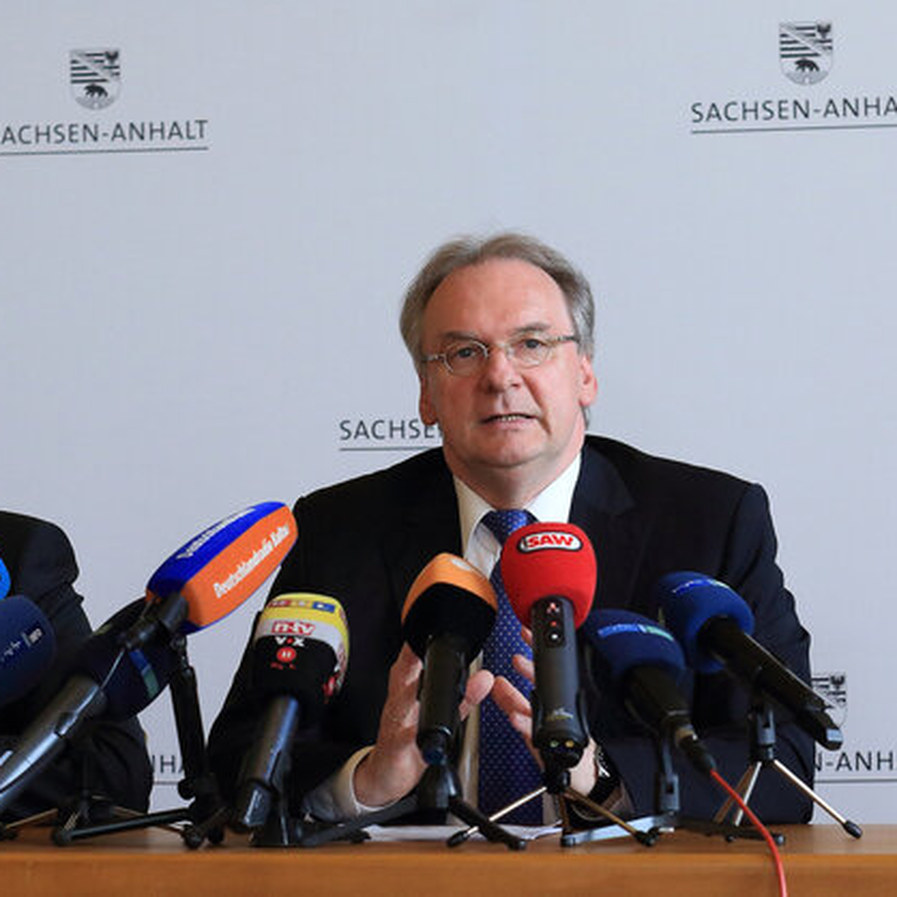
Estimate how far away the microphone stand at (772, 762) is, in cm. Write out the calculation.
Edge pixels: (713, 821), (855, 821)
Physical size across the line of sight ≈ 11.3 cm
Size in the image = 855 - 713 = 142 px
Focal length ≈ 3830 px
Distance = focal length * physical size / size in the image = 3830 * 11.3 / 142 = 304.8 cm
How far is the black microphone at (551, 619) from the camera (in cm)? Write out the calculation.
Edge pixels: (547, 521), (547, 768)
Physical size across the line of sight ≈ 19.8 cm
Size in the image = 768 - 521 = 247 px
Distance = focal length * physical size / size in the image = 3830 * 19.8 / 247 = 307.0 cm
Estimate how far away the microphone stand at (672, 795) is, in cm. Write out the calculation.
Edge pixels: (560, 840), (782, 839)
Physical size across the line of sight ≈ 17.8 cm
Size in the image = sqrt((782 - 560)^2 + (840 - 839)^2) = 222 px
Distance = focal length * physical size / size in the image = 3830 * 17.8 / 222 = 307.1 cm
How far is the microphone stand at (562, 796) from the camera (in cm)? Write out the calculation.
Edge pixels: (455, 831), (662, 829)
Physical size across the line of sight ≈ 16.5 cm
Size in the image = sqrt((662 - 455)^2 + (831 - 829)^2) = 207 px
Distance = focal length * physical size / size in the image = 3830 * 16.5 / 207 = 305.3 cm
